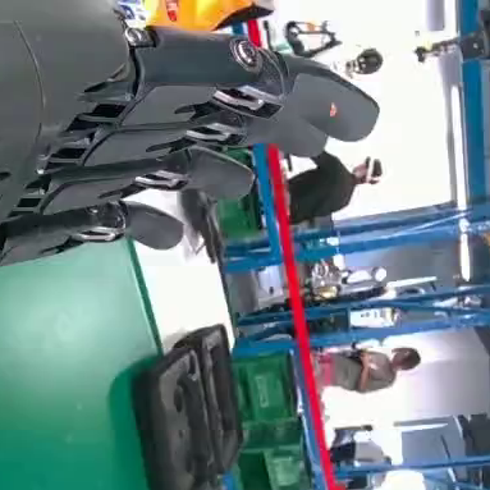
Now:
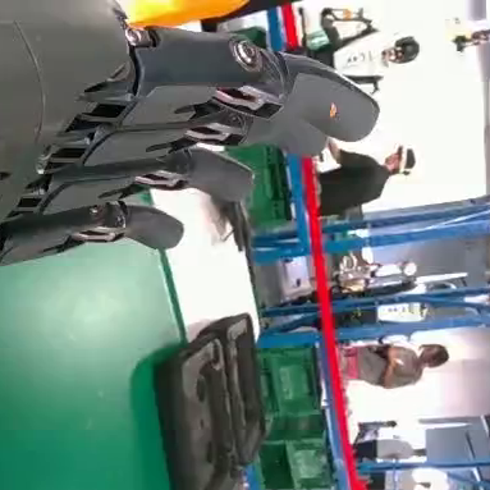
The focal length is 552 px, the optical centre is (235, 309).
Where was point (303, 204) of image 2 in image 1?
[274, 213]
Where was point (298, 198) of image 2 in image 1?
[269, 208]
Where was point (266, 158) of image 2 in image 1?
hidden
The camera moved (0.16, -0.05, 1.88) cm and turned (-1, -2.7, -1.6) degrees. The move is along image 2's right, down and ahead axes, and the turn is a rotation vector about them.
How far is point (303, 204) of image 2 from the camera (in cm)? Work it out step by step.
Same point in image 1: (274, 213)
Lens distortion: small
Without the rotation = (274, 213) rotated by (1, 2.7, 1.6) degrees = (303, 204)
Parallax in x = 303 - 303 = 0 px, too small to triangulate
Estimated depth ~ 214.5 cm
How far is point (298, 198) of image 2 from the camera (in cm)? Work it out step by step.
Same point in image 1: (269, 208)
Lens distortion: small
Without the rotation = (269, 208) rotated by (1, 2.7, 1.6) degrees = (298, 199)
Parallax in y = 199 - 198 = 1 px, too small to triangulate
Estimated depth ~ 214.9 cm
